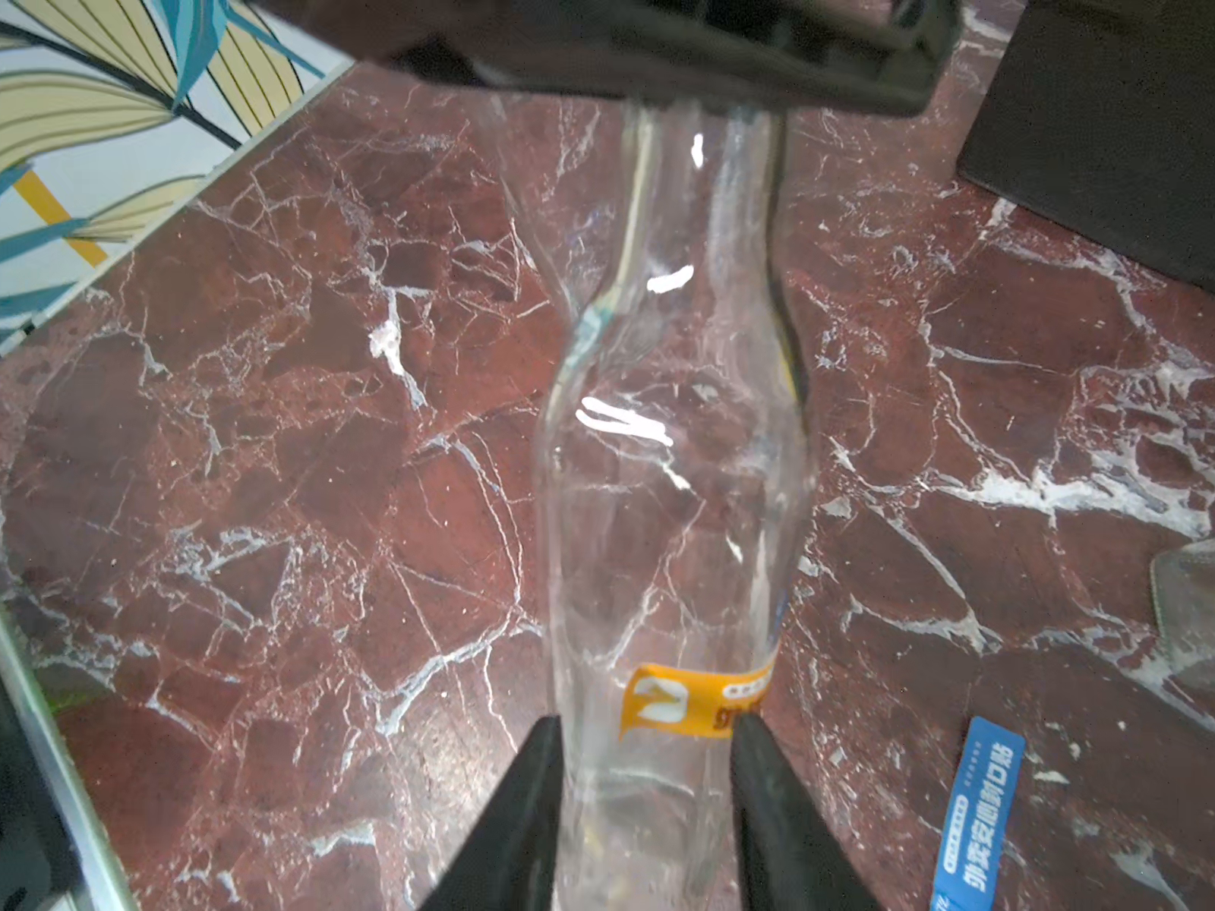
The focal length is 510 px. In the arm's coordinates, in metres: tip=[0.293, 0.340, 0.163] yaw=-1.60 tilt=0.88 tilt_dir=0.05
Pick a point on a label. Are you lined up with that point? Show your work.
Label: pixel (988, 773)
Where the gripper would land if lowered vertically: (677, 709)
Gap right in the picture ≈ 0.126 m
Gap up in the picture ≈ -0.020 m
Picture right, in the arm's axes = (cos(yaw), sin(yaw)) = (cos(-1.60), sin(-1.60)) = (-0.029, -1.000)
Picture up, in the arm's axes = (-sin(yaw), cos(yaw)) = (1.000, -0.029)
Move = gap right × picture right + gap up × picture up = 0.126 × (-0.029, -1.000) + (-0.020) × (1.000, -0.029) = (-0.024, -0.125) m
Target = tip + move = (0.293, 0.340) + (-0.024, -0.125) = (0.269, 0.215) m
Distance to move = √((-0.024)² + (-0.125)²) = 0.127 m
Lined up (within 0.02 m)? 0.127 ≥ 0.02, so no
